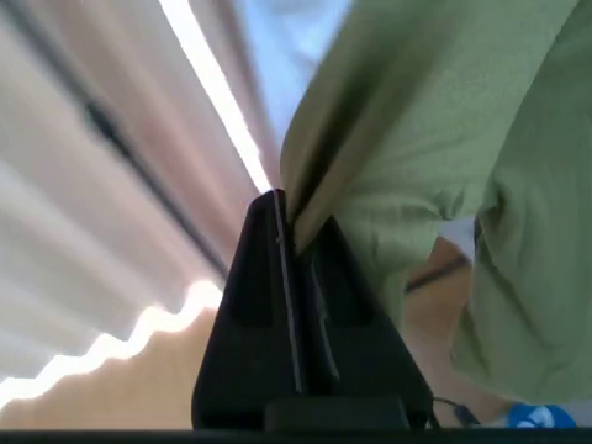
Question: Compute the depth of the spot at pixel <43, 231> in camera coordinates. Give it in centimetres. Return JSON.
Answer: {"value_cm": 88.1}

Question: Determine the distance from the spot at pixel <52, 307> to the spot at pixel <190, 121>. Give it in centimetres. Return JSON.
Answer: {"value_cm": 64.6}

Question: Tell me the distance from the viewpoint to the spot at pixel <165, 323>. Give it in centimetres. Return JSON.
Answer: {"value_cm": 130.4}

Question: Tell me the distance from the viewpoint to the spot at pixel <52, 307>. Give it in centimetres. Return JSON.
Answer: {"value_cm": 103.3}

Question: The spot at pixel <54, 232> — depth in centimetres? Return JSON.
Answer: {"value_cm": 88.4}

